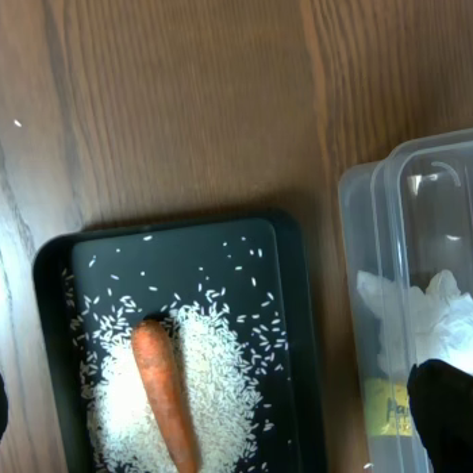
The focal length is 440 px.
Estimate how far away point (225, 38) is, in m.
0.330
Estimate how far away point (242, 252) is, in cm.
34.5
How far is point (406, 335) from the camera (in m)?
0.323
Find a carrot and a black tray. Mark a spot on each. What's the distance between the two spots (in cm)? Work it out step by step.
Carrot: at (152, 343), depth: about 31.8 cm
Black tray: at (184, 247), depth: about 33.9 cm
Gap in the image plane: about 7.2 cm
Depth gap = 33.9 - 31.8 = 2.1 cm
Distance = sqrt(gap in the image plane^2 + depth gap^2) = sqrt(7.2^2 + 2.1^2) = 7.5 cm
